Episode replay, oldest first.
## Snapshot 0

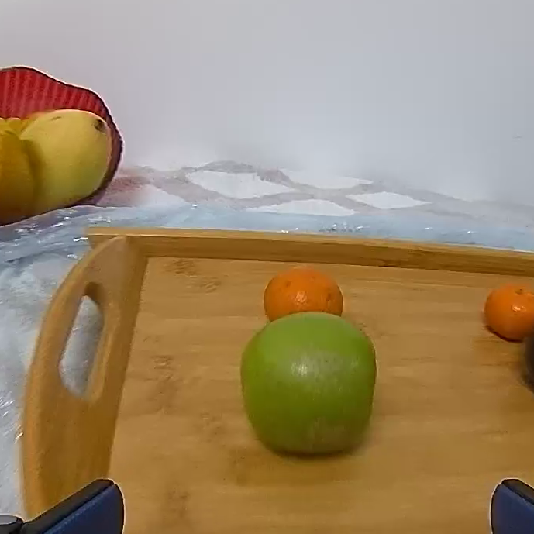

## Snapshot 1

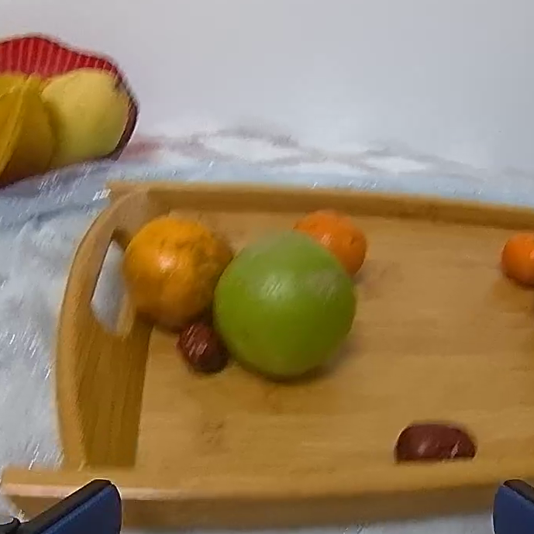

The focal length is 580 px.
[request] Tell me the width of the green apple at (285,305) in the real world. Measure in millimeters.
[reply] 56 mm
